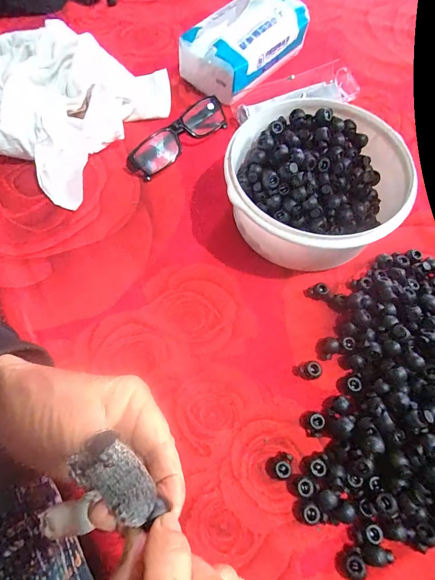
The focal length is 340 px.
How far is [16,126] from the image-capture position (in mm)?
363

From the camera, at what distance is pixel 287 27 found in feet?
1.405

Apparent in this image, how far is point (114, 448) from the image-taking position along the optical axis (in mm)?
175

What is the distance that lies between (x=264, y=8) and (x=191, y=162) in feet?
0.684

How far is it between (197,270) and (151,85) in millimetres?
278

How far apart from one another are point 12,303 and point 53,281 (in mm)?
41

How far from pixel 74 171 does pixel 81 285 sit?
0.127 metres

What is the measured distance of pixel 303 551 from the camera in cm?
24.2

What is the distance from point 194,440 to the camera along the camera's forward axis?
270 mm

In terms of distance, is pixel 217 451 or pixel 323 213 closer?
pixel 217 451

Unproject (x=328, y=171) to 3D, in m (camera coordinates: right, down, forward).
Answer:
(0.107, -0.115, 0.326)

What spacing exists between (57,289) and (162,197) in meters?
0.148

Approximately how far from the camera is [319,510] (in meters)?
0.248

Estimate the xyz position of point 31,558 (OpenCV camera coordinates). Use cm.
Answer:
(-10.2, 14.7, 18.4)

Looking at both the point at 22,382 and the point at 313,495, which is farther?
the point at 313,495

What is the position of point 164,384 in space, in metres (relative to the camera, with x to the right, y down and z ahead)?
(-0.045, 0.080, 0.286)

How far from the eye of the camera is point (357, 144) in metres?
0.336

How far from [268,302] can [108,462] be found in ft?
0.657

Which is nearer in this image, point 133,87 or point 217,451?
point 217,451

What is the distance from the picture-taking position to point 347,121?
0.332 metres

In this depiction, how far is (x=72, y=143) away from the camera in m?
0.374

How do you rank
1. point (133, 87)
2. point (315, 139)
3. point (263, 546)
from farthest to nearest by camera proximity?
point (133, 87)
point (315, 139)
point (263, 546)

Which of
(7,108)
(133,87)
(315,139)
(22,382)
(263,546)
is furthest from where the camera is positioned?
(133,87)
